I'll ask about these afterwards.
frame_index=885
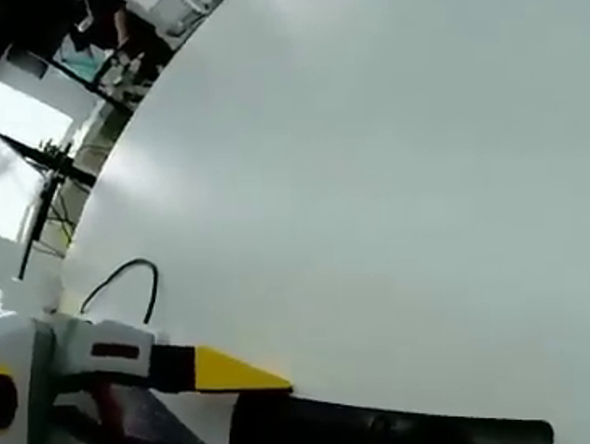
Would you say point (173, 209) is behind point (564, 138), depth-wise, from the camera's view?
Yep
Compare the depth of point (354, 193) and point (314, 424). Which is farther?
Point (354, 193)
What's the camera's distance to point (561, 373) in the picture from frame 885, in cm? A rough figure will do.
9 centimetres
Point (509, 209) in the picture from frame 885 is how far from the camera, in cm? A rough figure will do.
13 centimetres
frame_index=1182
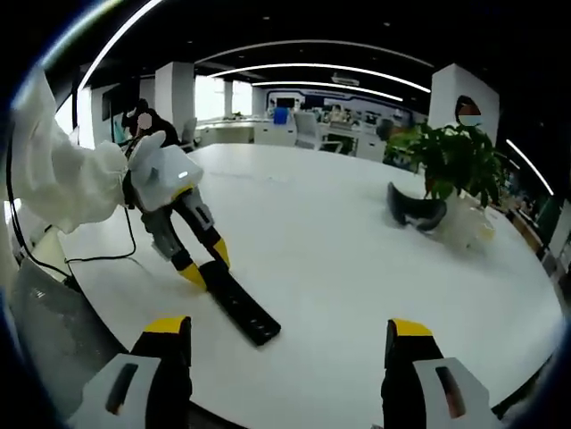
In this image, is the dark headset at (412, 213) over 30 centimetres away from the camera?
Yep
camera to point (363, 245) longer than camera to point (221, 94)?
Nope
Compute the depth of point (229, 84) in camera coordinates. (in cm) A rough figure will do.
416 centimetres
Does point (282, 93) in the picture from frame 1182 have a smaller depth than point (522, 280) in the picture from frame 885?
Nope
